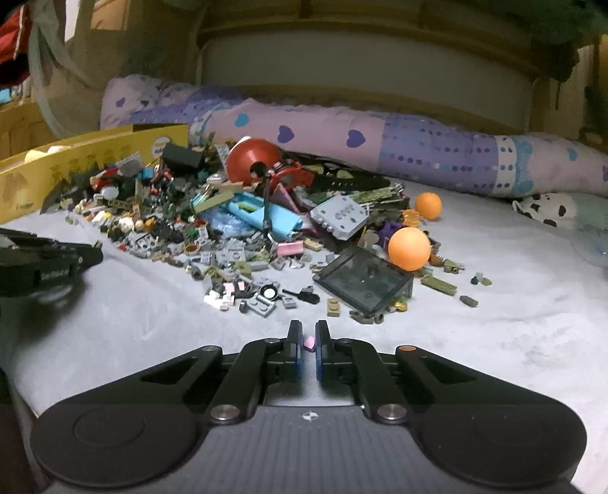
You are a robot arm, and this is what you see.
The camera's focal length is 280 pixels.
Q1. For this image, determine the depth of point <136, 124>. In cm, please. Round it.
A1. 71 cm

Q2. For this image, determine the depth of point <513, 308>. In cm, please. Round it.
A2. 20 cm

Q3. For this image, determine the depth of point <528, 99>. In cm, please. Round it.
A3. 99 cm

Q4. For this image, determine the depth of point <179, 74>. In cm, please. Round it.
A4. 123 cm

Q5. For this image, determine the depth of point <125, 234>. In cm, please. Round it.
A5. 26 cm

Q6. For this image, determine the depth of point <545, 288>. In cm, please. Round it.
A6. 23 cm

